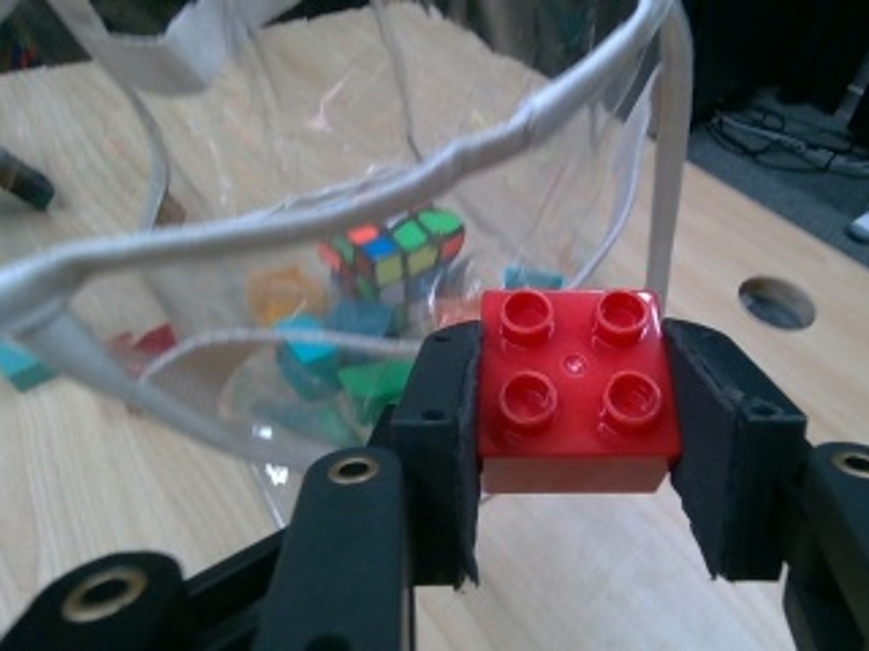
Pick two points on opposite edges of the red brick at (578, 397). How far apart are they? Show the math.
Real size ≈ 3.7 cm
Endpoints: (578, 291), (578, 492)
Size in pixels = 492 - 291 = 201 px
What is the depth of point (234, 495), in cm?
26.1
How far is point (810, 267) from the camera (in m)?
0.409
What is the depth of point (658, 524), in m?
0.270
